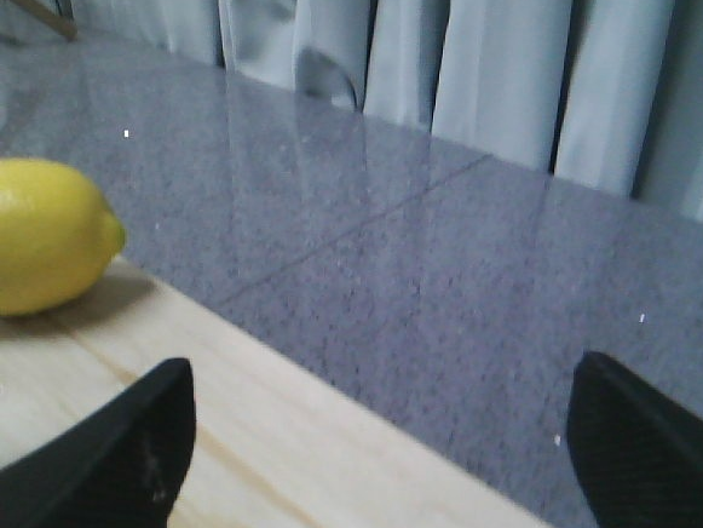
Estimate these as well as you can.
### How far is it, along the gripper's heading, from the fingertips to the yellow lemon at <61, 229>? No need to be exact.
about 13 centimeters

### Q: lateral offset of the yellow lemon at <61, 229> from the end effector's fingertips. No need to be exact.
13 centimeters to the left

